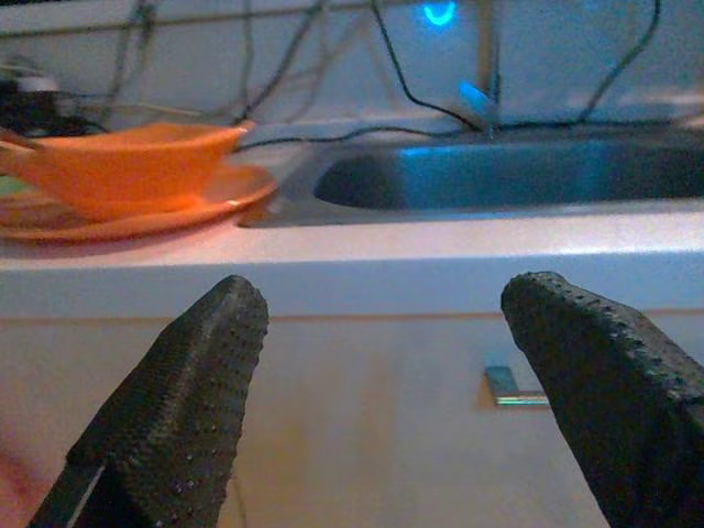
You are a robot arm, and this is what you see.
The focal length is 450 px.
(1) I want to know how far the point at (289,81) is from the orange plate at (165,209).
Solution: Approximately 0.434 m.
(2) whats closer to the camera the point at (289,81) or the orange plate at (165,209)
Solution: The orange plate at (165,209).
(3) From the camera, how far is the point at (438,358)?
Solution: Approximately 0.276 m.
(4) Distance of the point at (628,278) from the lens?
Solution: Approximately 0.239 m.
